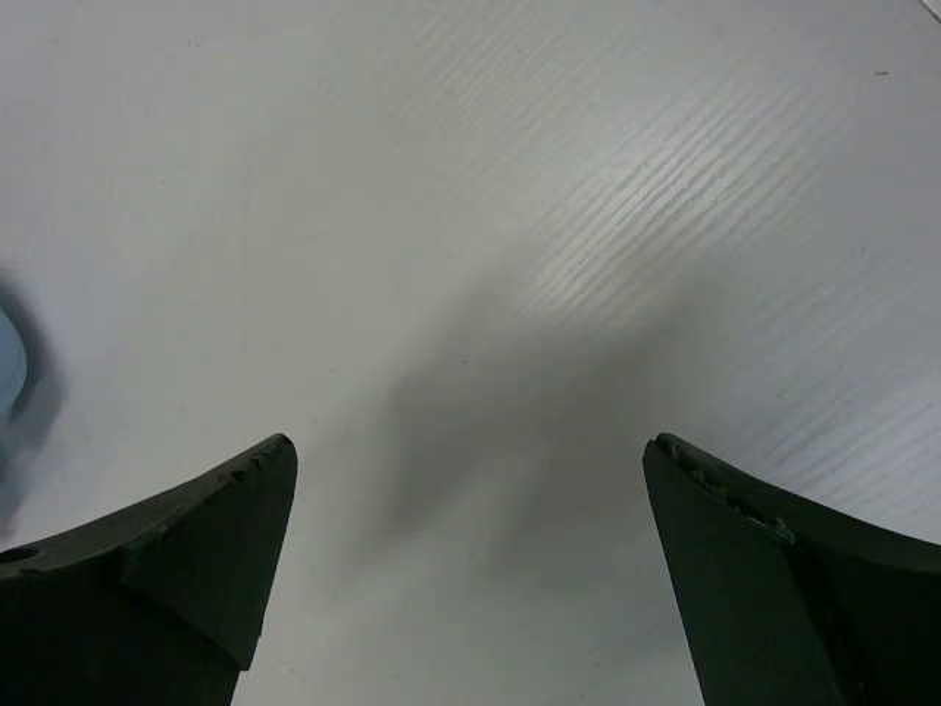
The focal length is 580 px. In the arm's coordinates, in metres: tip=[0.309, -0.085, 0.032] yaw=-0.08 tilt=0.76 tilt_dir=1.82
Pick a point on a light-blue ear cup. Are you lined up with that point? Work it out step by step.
Light-blue ear cup: at (11, 344)
Spot straight below the gripper: (514, 408)
Error right in the picture ~ -0.207 m
Error up in the picture ~ 0.020 m
Picture right, in the arm's axes = (cos(yaw), sin(yaw)) = (cos(-0.08), sin(-0.08)) = (0.997, -0.080)
Picture up, in the arm's axes = (-sin(yaw), cos(yaw)) = (0.080, 0.997)
Move = error right * picture right + error up * picture up = -0.207 * (0.997, -0.080) + 0.020 * (0.080, 0.997) = (-0.205, 0.036) m
New position = tip + move = (0.309, -0.085) + (-0.205, 0.036) = (0.104, -0.049) m
Distance to move = sqrt((-0.205)**2 + 0.036**2) = 0.208 m
Lined up (within 0.02 m)? 0.208 >= 0.02, so no
